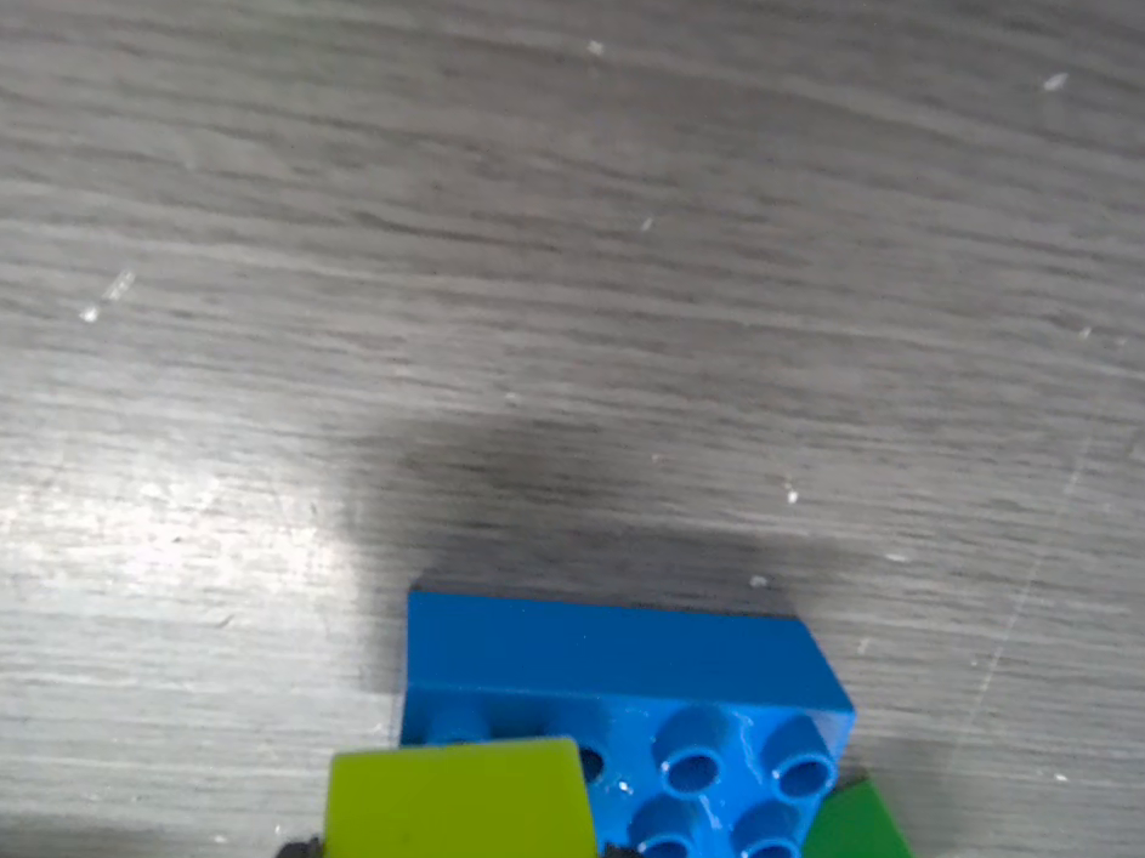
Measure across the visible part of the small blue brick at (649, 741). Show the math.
Physical size ≈ 6.0 cm
Endpoints: (404, 724), (839, 755)
Apparent size = sqrt((839 - 404)^2 + (755 - 724)^2) = 436 px
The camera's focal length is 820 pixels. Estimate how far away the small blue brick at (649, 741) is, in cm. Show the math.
Distance from the camera = focal length * physical size / apparent size = 820 * 6.0 / 436 = 11.3 cm
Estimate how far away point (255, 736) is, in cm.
13.3
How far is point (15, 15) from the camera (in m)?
0.09
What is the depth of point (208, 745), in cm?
13.4
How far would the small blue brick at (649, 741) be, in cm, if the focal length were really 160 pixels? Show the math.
Distance from the camera = focal length * physical size / apparent size = 160 * 6.0 / 436 = 2.2 cm
